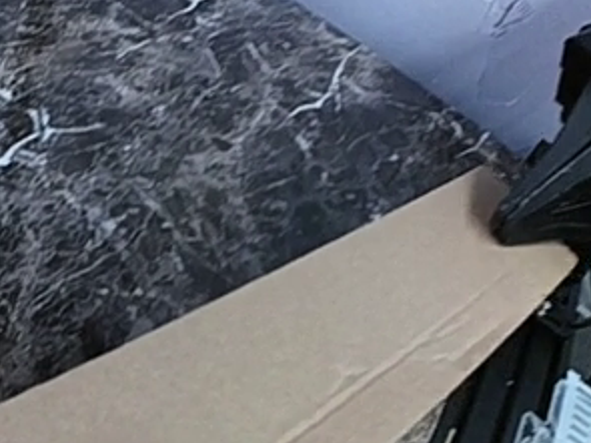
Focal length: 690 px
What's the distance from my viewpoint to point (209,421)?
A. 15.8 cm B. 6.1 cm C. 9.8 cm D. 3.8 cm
A. 15.8 cm
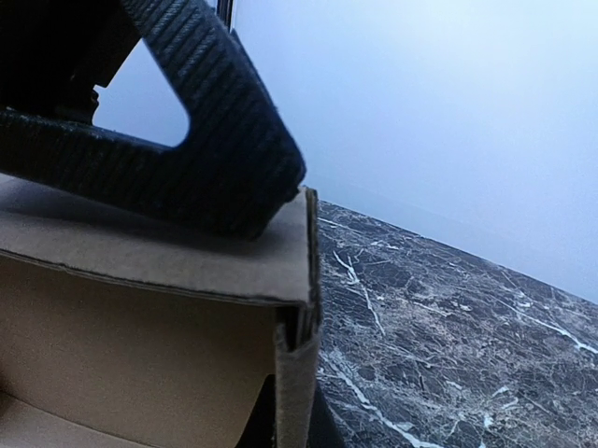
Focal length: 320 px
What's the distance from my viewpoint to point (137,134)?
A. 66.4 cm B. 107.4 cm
A. 66.4 cm
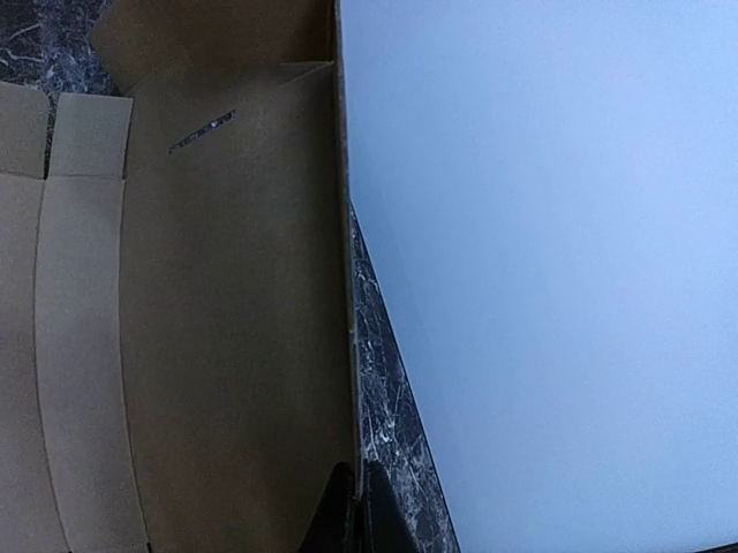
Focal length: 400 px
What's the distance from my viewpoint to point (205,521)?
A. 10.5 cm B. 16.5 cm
B. 16.5 cm
